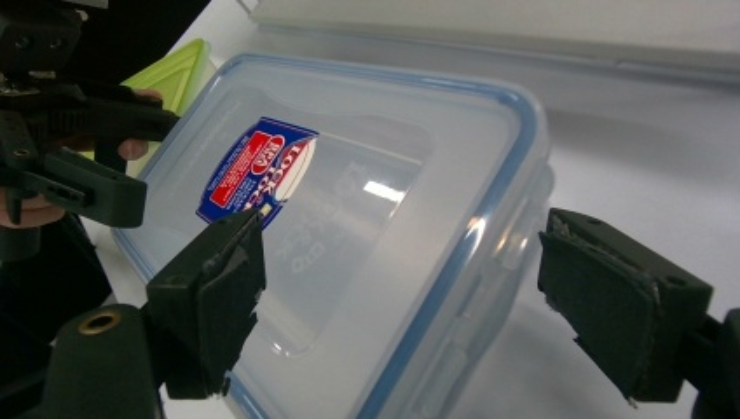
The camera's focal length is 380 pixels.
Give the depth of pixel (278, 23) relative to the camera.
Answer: 13.8 inches
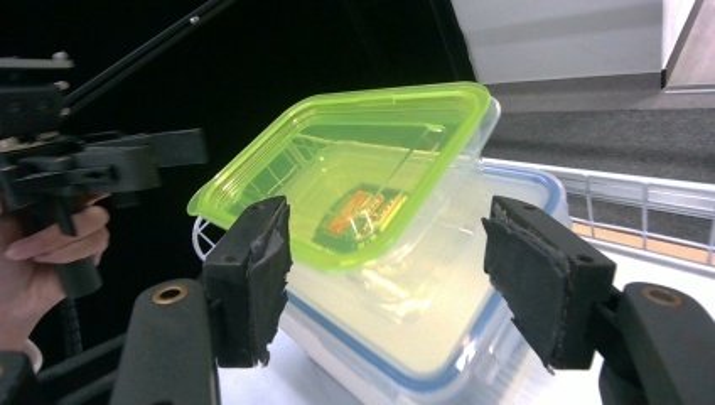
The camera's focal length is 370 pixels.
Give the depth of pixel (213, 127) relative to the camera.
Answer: 48.1 inches
